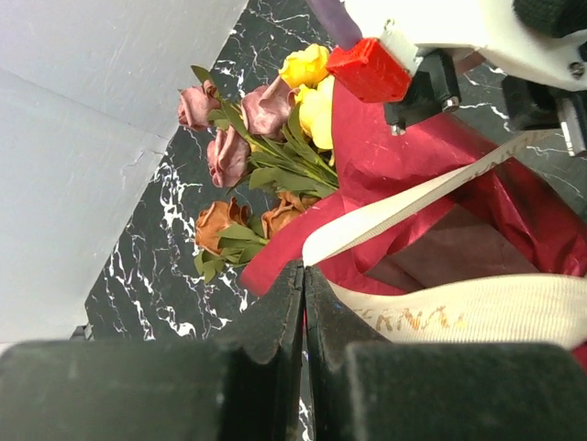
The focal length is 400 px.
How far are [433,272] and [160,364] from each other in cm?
17.2

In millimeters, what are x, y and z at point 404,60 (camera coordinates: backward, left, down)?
(-116, -33, -47)

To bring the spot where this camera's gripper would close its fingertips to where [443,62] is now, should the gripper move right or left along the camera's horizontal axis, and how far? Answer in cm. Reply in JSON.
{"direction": "right", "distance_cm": 3.9}

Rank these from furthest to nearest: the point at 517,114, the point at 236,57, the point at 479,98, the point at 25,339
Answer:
the point at 25,339 > the point at 236,57 > the point at 479,98 > the point at 517,114

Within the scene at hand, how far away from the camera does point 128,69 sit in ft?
1.631

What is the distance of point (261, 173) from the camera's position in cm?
31.6

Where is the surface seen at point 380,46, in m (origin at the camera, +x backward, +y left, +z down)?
(-0.115, -0.025, -0.051)

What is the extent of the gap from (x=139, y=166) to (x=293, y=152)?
1.146 ft

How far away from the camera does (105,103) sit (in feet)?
1.658

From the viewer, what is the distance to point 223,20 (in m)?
0.519

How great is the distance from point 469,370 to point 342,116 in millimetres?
231

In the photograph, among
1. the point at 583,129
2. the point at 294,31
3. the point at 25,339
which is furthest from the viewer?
the point at 25,339

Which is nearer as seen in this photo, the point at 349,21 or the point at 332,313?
the point at 332,313

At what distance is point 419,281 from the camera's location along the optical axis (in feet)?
0.618

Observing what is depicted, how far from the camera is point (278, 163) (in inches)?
12.25

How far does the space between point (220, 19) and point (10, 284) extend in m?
0.473

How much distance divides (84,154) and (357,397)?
57.8cm

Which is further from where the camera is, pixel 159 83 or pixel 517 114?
pixel 159 83

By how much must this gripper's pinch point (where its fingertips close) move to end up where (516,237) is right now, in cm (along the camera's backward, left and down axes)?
(-4.3, -10.8, -1.1)

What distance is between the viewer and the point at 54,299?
63.0cm

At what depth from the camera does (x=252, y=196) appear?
16.63 inches

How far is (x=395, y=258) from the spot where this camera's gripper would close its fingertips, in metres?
0.061

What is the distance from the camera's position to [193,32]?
1.670ft

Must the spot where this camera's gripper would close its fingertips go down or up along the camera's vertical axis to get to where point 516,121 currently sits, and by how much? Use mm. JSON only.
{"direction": "up", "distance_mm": 55}

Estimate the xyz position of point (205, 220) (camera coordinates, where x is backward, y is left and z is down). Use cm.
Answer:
(-35.7, 7.8, 0.0)

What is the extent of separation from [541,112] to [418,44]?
0.054 meters
